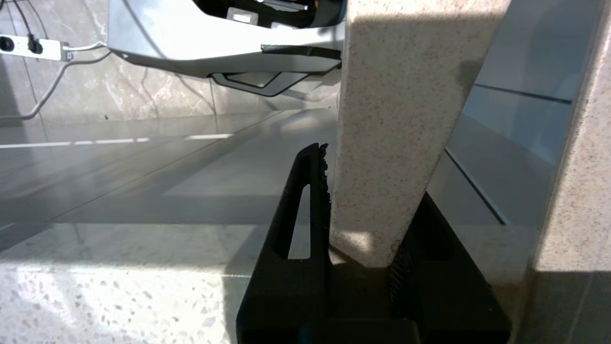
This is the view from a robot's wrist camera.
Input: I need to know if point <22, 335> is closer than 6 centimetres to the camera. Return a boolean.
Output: false
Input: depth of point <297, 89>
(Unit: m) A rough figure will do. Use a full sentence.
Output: Relative to the camera, point <297, 89> sits at a depth of 0.95 metres.
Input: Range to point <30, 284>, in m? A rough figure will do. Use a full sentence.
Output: In camera coordinates, point <30, 284> has a depth of 0.15 metres.
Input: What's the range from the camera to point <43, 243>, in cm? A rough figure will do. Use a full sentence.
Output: The distance from the camera to point <43, 243> is 16 centimetres.
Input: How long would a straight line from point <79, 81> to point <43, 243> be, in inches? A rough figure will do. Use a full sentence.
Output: The direct distance between point <79, 81> and point <43, 243> works out to 43 inches.
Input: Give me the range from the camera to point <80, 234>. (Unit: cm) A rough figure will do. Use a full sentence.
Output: From the viewpoint of this photo, point <80, 234> is 17 centimetres away.
